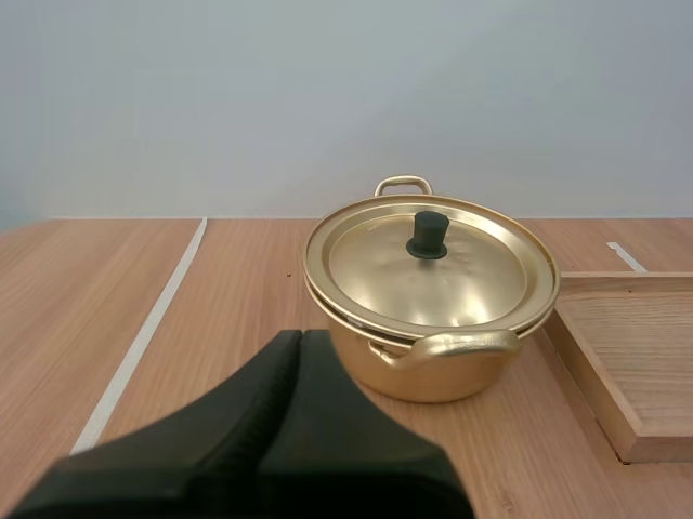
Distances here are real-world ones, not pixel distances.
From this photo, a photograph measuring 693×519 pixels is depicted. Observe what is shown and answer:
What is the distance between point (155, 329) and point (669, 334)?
0.410 m

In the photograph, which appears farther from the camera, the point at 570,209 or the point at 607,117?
the point at 570,209

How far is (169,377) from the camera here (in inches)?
11.56

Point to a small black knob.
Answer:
[429,235]

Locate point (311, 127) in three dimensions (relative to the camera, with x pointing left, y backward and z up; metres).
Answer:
(0.045, -0.443, 0.139)

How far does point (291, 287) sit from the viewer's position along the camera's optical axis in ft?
1.286

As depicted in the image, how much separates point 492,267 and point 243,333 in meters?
0.196

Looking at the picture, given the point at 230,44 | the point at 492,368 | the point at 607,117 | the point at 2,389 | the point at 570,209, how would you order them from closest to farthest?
the point at 492,368 < the point at 2,389 < the point at 230,44 < the point at 607,117 < the point at 570,209

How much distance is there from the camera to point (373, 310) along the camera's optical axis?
9.72 inches

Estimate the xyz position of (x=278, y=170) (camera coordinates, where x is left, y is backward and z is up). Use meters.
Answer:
(0.084, -0.468, 0.098)

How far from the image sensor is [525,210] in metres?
0.503

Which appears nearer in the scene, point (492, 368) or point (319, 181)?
point (492, 368)

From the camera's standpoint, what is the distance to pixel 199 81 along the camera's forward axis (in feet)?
1.364

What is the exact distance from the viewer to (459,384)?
0.845 ft

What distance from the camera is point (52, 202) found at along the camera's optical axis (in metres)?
0.481

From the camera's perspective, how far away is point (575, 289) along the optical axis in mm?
370

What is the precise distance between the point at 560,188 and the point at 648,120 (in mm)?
109

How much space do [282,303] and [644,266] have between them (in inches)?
14.70
